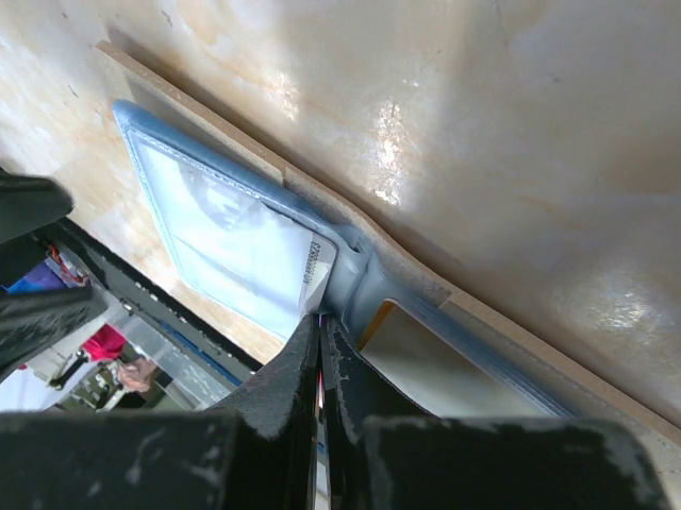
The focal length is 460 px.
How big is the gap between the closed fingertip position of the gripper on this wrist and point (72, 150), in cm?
14.9

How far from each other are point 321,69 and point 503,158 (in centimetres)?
3.3

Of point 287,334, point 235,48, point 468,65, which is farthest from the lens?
point 287,334

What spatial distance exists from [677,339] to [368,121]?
6.0 cm

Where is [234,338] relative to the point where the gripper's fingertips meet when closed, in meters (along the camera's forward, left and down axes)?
(0.134, 0.059, 0.030)

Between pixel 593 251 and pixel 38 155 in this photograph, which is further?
pixel 38 155

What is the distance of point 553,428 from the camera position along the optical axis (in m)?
0.033

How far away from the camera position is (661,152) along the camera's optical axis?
0.053 metres

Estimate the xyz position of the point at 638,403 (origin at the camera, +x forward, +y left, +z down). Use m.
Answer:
(0.086, -0.056, 0.028)

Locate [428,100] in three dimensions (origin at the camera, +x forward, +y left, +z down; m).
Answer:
(0.068, -0.013, -0.023)

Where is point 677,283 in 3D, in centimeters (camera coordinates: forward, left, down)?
(6.4, -4.7, 0.4)

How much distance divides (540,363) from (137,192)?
0.552 ft

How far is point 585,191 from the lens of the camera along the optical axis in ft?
0.205

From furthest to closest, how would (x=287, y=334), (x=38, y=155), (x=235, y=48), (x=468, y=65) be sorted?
(x=38, y=155)
(x=287, y=334)
(x=235, y=48)
(x=468, y=65)

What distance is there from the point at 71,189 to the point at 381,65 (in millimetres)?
264

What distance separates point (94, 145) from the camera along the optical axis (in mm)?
183

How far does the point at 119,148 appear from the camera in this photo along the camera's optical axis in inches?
6.57

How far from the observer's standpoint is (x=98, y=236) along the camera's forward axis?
1.083 ft

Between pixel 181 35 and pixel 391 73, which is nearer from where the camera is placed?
pixel 391 73

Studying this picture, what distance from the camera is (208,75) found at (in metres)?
0.099

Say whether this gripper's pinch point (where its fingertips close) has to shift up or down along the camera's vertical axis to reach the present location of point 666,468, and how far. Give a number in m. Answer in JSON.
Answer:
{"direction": "down", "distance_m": 0.021}

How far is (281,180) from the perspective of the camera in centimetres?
9.9

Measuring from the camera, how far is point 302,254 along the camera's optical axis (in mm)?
112

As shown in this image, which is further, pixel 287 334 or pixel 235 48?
pixel 287 334

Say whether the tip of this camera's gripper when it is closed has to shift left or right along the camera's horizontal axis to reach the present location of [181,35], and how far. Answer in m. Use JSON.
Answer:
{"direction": "left", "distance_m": 0.027}
